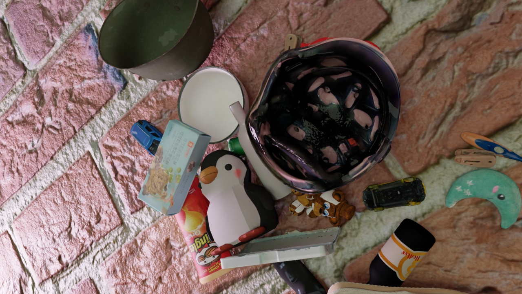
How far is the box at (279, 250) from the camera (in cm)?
68.1
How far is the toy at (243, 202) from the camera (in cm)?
72.5
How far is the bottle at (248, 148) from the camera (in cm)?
70.2
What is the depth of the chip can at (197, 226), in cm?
78.2
